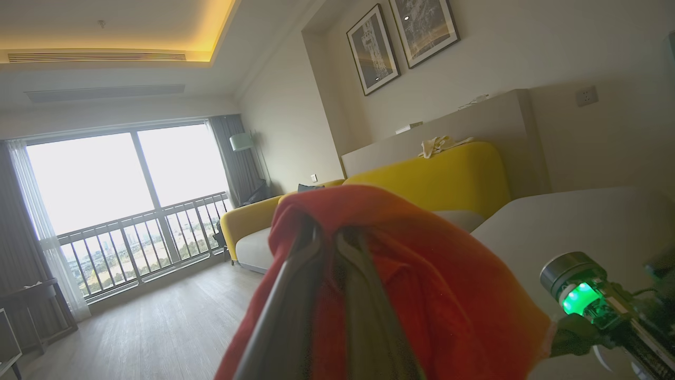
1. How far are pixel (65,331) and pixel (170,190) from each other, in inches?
63.1
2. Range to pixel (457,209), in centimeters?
129.3
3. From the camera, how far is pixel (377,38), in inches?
78.6
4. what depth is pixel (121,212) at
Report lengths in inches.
108.5
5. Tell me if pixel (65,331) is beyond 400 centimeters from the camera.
No
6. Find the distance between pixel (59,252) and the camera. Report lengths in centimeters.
231.4
